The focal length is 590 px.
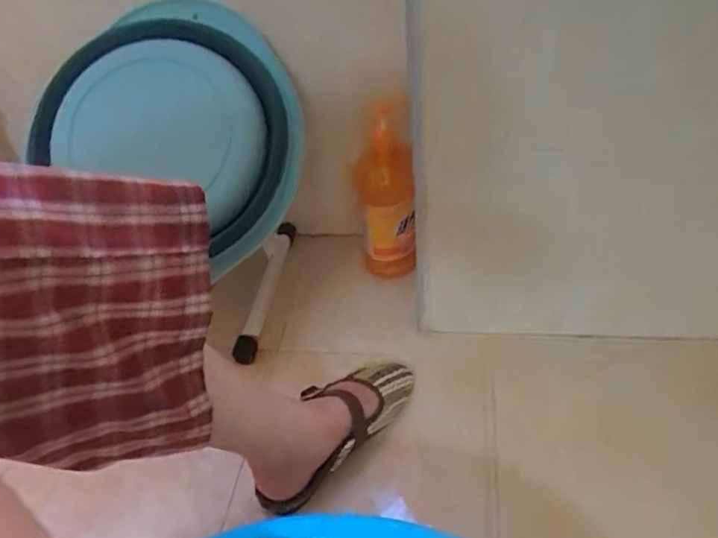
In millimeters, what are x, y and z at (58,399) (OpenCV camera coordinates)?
(-213, 92, 416)

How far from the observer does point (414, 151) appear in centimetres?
80.5

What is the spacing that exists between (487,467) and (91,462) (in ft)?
1.388

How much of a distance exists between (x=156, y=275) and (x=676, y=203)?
1.985 ft

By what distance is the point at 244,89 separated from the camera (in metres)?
0.731

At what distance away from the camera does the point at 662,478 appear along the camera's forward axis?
2.119ft

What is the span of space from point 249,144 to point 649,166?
1.552 ft

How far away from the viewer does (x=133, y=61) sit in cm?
74.8

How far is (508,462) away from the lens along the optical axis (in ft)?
2.217

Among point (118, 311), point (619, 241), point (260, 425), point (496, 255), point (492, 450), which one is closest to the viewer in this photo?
point (118, 311)

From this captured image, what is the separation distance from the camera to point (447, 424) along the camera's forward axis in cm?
71.8

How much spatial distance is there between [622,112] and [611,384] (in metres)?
0.345

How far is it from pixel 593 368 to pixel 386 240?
342 millimetres

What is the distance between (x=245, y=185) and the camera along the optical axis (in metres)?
0.746

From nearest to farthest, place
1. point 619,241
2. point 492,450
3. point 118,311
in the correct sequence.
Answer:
point 118,311 < point 492,450 < point 619,241

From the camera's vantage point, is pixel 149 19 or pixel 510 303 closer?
pixel 149 19

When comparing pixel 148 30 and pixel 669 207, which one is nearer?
pixel 669 207

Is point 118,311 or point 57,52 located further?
point 57,52

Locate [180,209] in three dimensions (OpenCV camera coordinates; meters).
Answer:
(-0.136, -0.046, 0.447)

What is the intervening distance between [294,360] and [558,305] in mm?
406

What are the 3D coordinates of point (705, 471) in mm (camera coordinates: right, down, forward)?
(389, 227, 659)

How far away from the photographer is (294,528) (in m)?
0.456

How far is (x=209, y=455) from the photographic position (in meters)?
0.712
